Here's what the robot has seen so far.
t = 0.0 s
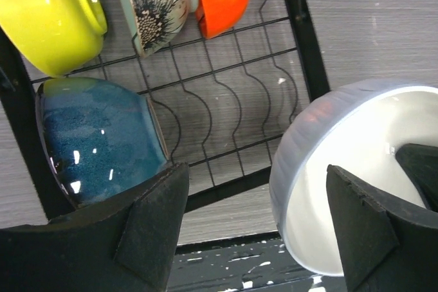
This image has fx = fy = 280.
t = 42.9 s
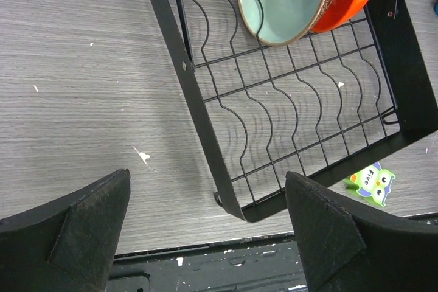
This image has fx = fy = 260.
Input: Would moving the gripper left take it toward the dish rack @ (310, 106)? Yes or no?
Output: No
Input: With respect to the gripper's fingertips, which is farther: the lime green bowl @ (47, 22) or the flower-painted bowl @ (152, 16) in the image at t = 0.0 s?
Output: The lime green bowl
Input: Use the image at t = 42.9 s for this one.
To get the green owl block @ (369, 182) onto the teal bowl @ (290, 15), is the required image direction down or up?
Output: Up
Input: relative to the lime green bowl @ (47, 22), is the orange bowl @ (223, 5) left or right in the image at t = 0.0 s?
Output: Right
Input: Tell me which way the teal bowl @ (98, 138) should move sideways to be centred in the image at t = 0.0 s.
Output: Right
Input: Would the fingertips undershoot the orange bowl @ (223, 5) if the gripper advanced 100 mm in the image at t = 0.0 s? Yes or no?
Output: Yes
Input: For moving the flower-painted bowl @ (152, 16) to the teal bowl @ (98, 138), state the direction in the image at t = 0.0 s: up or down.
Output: Down
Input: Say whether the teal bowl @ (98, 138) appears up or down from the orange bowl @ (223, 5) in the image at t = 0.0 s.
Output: Down
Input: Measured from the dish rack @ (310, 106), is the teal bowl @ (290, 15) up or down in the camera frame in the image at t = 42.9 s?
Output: Up
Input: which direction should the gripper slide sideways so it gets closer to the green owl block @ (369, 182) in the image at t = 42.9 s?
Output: Right
